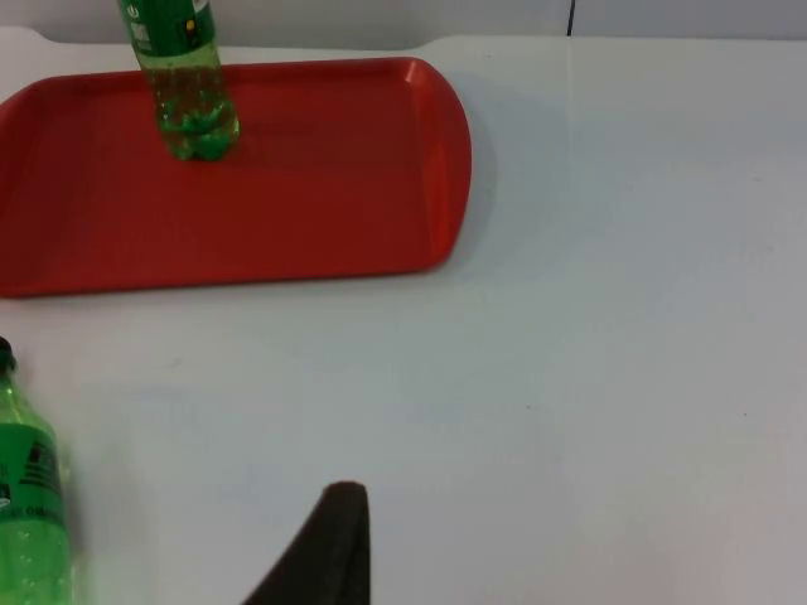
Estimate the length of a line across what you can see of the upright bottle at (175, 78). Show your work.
Actual size ~ 5.4 cm
Edge pixels: (148, 85), (221, 67)
Size in pixels = sqrt((221 - 148)**2 + (85 - 67)**2) = 75 px
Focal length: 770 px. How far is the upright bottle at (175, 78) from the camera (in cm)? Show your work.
Distance = focal length * actual size / size in pixels = 770 * 5.4 / 75 = 55.4 cm
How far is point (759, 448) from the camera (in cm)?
43.8
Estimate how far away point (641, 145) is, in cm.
61.3
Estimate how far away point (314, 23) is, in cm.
73.4
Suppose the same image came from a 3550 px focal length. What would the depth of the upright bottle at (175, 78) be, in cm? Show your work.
Distance = focal length * actual size / size in pixels = 3550 * 5.4 / 75 = 255.6 cm
